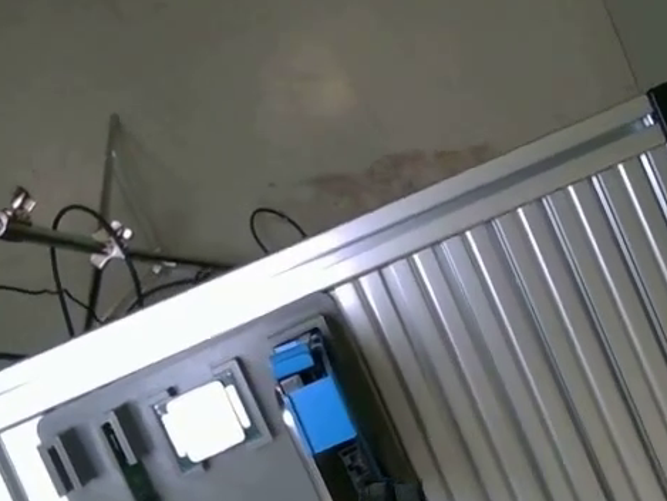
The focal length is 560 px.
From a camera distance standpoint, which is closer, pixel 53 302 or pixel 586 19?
pixel 53 302

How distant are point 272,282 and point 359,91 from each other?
975mm

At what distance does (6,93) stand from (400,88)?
860mm

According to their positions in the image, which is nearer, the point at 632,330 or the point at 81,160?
the point at 632,330

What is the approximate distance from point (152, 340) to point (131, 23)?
3.622 feet

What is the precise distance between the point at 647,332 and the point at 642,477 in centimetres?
10.2

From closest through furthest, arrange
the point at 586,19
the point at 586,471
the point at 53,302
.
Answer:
the point at 586,471, the point at 53,302, the point at 586,19

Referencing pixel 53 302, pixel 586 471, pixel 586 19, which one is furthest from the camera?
pixel 586 19

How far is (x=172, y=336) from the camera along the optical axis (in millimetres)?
369

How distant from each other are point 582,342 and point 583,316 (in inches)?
0.70

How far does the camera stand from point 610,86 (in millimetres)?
1285

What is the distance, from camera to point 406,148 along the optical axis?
1.260m

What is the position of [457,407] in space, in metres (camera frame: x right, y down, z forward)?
(0.084, 0.107, 0.373)

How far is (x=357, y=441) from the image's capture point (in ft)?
0.711

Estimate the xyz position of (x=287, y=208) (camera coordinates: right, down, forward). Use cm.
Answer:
(-9.8, -9.0, 123.4)

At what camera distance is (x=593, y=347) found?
0.381 m

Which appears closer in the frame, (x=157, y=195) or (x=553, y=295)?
(x=553, y=295)

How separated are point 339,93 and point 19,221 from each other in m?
0.843

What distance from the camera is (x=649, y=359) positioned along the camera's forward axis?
1.250 ft

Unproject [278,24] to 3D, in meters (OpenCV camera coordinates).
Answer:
(-0.122, -0.500, 1.279)

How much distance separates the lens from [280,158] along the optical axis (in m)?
1.246

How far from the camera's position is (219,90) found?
1257 mm

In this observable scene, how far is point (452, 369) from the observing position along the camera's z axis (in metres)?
0.375
